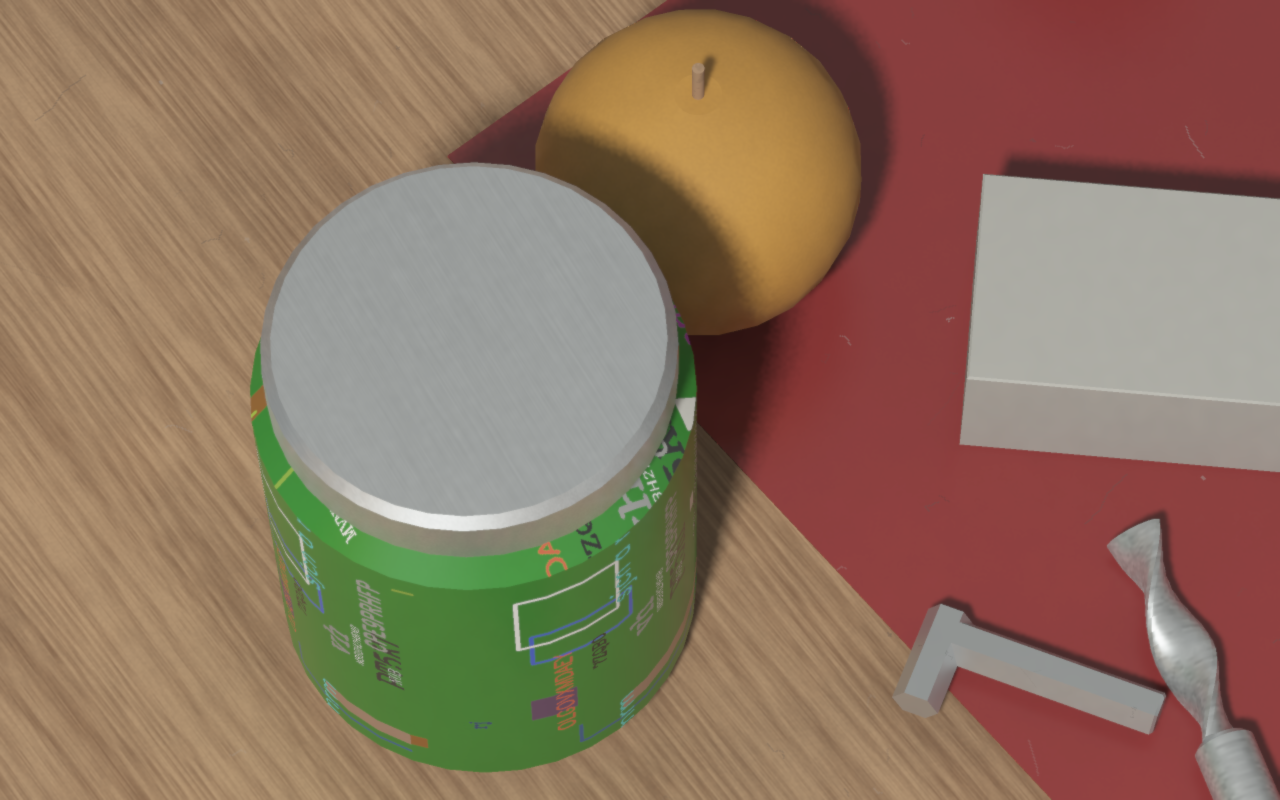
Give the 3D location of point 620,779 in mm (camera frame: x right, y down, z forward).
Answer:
(-4, 77, 982)

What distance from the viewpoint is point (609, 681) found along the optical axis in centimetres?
95.8

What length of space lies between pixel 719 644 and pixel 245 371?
119 millimetres

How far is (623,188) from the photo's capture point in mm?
982

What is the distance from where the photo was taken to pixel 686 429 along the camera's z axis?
3.002 feet

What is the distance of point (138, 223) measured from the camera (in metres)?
1.044

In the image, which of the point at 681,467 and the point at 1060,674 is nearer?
the point at 681,467

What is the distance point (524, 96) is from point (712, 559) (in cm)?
11.9

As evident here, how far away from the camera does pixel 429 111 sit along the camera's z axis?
3.464 ft

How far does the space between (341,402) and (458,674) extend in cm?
6.8

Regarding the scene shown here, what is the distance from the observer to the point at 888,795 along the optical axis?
3.216 ft

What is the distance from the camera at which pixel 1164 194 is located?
39.73 inches

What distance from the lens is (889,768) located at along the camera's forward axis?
0.983 metres

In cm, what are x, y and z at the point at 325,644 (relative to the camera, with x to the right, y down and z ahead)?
(-6.2, 4.8, 95.4)

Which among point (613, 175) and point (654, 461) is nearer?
point (654, 461)

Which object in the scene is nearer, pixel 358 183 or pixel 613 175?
pixel 613 175

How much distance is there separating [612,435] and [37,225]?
7.90 inches
